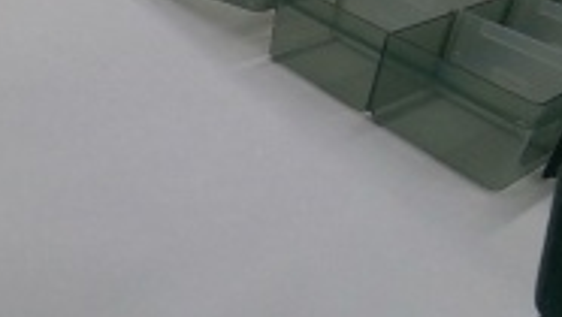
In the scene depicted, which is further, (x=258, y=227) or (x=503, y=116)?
(x=503, y=116)

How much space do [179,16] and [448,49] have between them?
137 mm

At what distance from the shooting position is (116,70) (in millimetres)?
297

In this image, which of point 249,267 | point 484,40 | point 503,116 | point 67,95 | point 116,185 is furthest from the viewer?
point 484,40

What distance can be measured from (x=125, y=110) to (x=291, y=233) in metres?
0.093

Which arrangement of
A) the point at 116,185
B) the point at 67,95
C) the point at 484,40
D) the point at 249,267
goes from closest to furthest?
the point at 249,267
the point at 116,185
the point at 67,95
the point at 484,40

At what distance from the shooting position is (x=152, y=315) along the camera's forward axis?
18.9 cm

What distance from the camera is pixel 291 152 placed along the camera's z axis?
26.6 centimetres

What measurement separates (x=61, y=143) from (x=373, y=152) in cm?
12.4

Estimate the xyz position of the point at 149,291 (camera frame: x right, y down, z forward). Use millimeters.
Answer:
(-40, 40, 196)

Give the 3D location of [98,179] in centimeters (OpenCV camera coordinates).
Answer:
(-6.7, 0.8, 23.3)

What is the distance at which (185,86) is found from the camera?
0.967ft

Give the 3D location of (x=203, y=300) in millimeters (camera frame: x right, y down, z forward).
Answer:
(-23, 43, 198)

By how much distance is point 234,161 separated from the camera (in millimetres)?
255

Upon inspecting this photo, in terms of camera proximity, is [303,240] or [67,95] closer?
[303,240]

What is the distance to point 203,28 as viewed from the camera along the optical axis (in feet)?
1.128

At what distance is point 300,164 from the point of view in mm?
261

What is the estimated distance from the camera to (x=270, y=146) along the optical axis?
0.878 ft

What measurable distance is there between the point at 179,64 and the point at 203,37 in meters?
0.033

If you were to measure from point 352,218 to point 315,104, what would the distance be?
0.246 ft

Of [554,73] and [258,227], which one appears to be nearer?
[258,227]

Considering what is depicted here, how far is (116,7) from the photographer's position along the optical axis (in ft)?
1.146

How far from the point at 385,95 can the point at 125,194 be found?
0.393 feet
